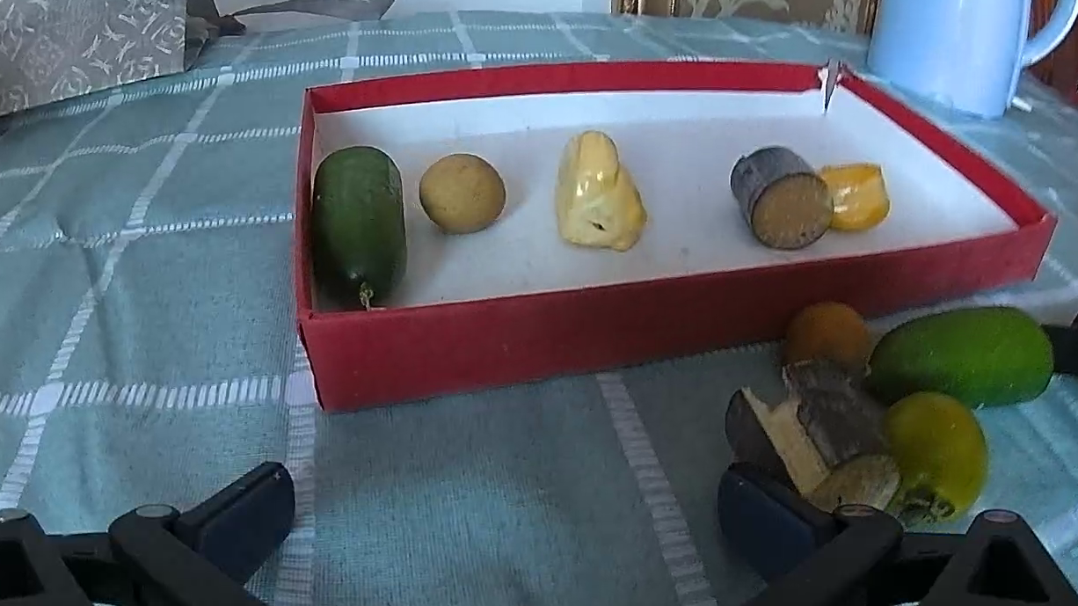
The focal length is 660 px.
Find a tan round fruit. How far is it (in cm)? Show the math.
Pixel: (462, 194)
Edges: (428, 218), (497, 169)
Apparent size = sqrt((497 - 428)^2 + (218 - 169)^2) = 85 px
True size: about 3.1 cm
Distance = focal length * true size / apparent size = 660 * 3.1 / 85 = 24.1 cm
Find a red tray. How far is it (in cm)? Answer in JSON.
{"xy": [603, 335], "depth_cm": 18.3}
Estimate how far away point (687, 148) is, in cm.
32.2
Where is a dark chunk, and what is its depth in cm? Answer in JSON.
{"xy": [783, 199], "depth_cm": 23.6}
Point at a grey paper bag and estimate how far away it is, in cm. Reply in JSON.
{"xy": [49, 18], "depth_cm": 37.1}
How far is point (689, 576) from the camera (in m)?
0.140
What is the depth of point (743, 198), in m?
0.253
